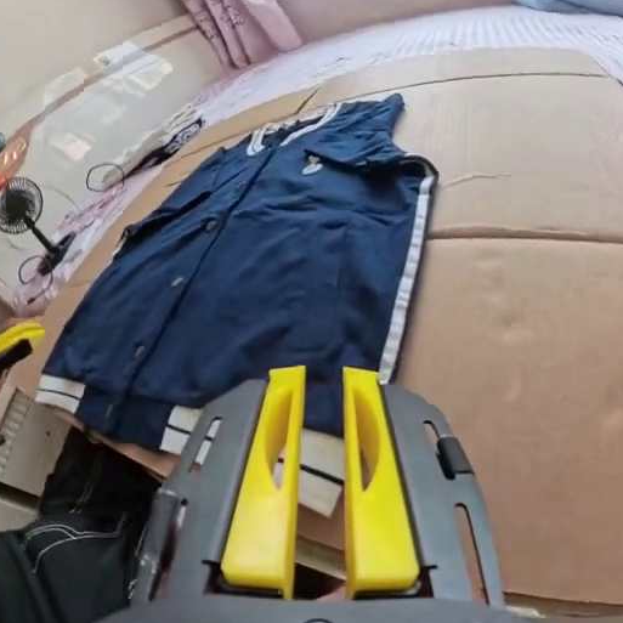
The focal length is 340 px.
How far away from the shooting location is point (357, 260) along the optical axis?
1.371ft

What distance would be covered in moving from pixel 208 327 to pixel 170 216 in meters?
0.50

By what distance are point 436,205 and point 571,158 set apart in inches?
9.54

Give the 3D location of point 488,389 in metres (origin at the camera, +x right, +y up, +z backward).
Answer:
(0.157, -0.064, -0.271)

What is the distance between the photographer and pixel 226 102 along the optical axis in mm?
1942

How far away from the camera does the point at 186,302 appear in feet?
1.75

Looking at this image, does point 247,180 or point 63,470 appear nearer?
point 63,470

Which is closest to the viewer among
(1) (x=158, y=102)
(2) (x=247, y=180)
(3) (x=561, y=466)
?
(3) (x=561, y=466)

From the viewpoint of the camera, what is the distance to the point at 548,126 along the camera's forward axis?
19.14 inches

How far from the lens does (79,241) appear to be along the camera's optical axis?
1.32 metres

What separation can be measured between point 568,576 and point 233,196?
30.57 inches

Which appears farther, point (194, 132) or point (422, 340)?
point (194, 132)

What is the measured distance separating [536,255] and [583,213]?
0.11 meters

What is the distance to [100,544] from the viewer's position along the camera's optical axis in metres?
0.38

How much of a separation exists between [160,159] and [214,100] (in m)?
0.95

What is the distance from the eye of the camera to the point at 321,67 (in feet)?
5.44

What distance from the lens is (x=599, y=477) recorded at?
0.606 ft

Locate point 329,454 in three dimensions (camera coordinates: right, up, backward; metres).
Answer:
(0.016, -0.123, -0.277)

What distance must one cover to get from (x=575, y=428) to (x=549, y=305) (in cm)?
12.6

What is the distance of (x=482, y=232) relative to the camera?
38.6cm

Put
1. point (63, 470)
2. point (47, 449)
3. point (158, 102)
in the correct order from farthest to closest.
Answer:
1. point (158, 102)
2. point (47, 449)
3. point (63, 470)

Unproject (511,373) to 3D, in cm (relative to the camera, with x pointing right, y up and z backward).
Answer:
(17.9, -4.9, -27.0)

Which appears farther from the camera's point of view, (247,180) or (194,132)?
(194,132)
